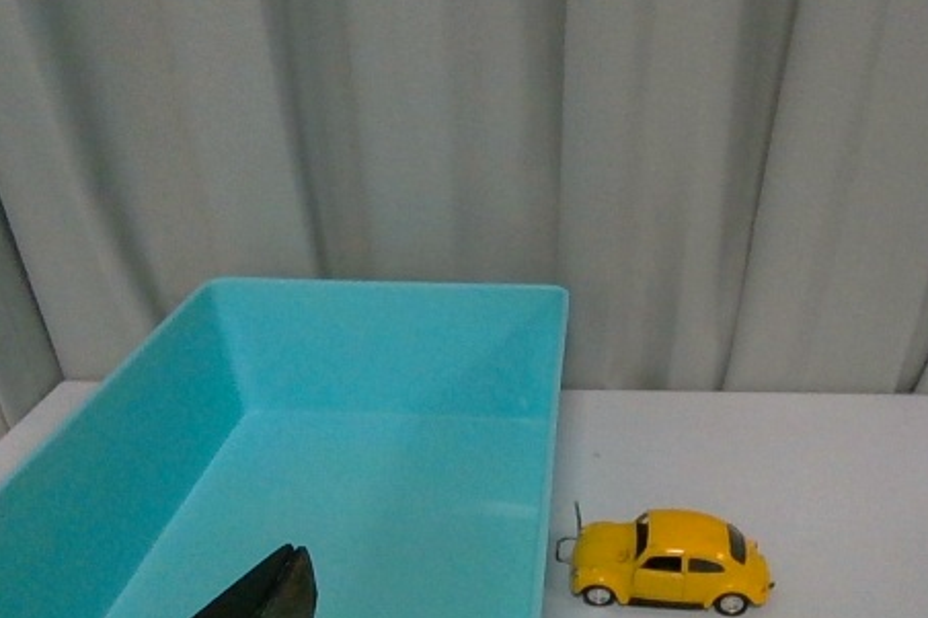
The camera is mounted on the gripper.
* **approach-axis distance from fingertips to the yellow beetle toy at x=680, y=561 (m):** 0.24
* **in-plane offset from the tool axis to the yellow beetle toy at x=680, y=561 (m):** 0.06 to the right, then 0.22 down
